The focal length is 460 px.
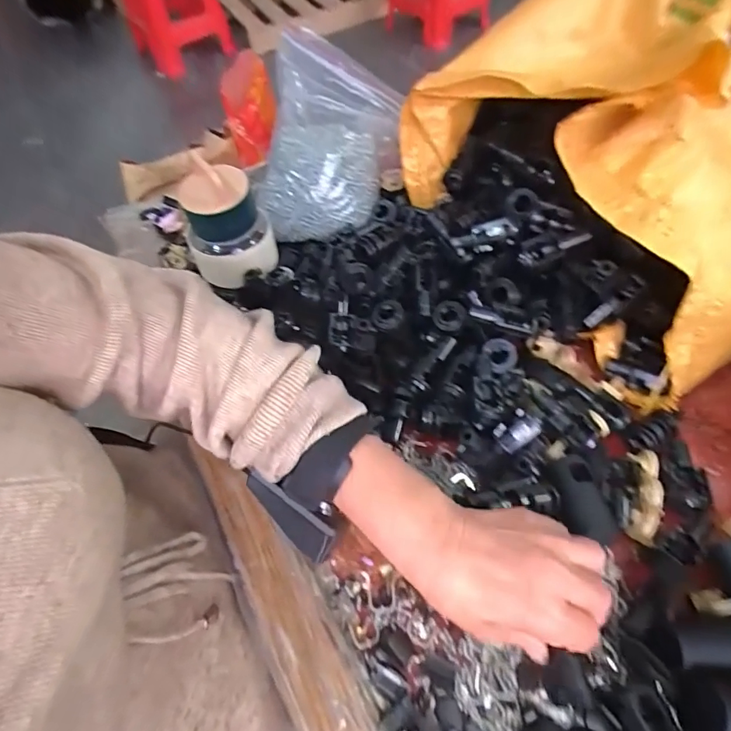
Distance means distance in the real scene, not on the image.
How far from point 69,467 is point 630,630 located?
331 millimetres

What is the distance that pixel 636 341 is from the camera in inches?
15.48

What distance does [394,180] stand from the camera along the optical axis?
53.8cm

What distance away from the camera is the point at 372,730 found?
26.9cm

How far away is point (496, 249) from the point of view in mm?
380

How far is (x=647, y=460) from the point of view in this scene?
0.344 m

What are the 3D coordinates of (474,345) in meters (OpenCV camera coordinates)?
(0.091, -0.016, 0.383)

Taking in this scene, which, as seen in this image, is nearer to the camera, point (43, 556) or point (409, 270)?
point (43, 556)

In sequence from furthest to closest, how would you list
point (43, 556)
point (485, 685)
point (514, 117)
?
point (514, 117)
point (485, 685)
point (43, 556)

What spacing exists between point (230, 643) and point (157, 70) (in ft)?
9.057

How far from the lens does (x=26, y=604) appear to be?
6.64 inches

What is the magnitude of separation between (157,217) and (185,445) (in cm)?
28.0

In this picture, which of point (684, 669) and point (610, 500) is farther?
point (610, 500)

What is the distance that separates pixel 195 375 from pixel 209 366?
0.039 ft

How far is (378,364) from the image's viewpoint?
39.8 cm

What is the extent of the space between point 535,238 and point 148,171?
551 millimetres

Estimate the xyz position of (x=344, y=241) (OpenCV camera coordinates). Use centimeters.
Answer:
(-2.1, -12.4, 46.1)

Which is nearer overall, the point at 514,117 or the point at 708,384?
the point at 708,384

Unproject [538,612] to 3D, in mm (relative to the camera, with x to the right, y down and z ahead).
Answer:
(88, 126, 235)

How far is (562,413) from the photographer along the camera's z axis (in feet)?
1.148

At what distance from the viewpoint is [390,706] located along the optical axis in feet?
0.921

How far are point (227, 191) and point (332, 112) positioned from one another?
0.173 m

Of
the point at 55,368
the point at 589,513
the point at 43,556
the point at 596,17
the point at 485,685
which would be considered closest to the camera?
the point at 43,556
